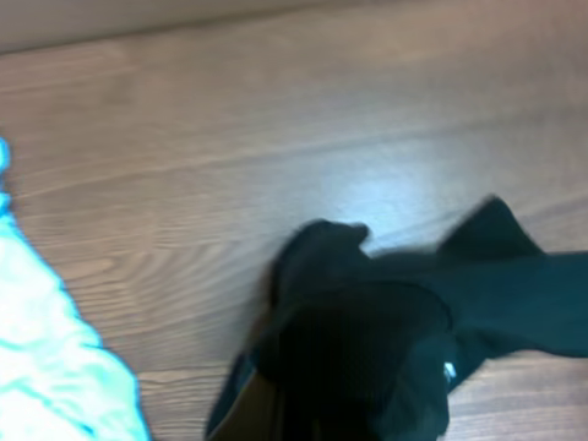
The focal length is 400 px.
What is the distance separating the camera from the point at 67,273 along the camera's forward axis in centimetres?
42.9

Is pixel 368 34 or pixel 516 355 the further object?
pixel 368 34

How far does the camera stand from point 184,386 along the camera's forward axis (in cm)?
40.8

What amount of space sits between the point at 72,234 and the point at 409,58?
1.375ft

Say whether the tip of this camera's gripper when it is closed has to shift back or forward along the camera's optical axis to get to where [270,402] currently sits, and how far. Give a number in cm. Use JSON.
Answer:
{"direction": "back", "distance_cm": 3.0}

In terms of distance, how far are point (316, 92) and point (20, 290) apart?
0.382 meters

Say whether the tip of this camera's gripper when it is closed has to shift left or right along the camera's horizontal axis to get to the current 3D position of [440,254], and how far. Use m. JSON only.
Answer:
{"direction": "right", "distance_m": 0.150}

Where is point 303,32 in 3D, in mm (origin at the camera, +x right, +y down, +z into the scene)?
(11, -214, 452)

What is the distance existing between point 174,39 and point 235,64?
79 mm

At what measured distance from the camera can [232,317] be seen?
16.31 inches

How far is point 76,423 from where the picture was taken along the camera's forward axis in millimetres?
403

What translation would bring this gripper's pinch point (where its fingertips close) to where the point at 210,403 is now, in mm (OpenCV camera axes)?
(-86, 152, 309)

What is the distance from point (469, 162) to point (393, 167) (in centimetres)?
8.2

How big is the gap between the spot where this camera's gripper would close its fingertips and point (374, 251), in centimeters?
33.0

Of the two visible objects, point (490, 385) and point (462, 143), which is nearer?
point (490, 385)

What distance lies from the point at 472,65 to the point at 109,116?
0.410 meters

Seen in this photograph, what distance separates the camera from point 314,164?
43.1 centimetres

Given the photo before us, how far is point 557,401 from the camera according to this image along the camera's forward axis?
38.7 centimetres

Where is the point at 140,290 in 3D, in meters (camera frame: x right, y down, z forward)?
(-0.163, 0.075, 0.423)

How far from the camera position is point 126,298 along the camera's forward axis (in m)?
0.422

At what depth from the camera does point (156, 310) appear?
0.419 metres

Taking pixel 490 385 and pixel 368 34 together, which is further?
pixel 368 34

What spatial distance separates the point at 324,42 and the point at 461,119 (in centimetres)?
17.5

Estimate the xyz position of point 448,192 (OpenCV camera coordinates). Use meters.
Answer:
(0.165, -0.029, 0.420)

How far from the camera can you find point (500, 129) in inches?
16.77
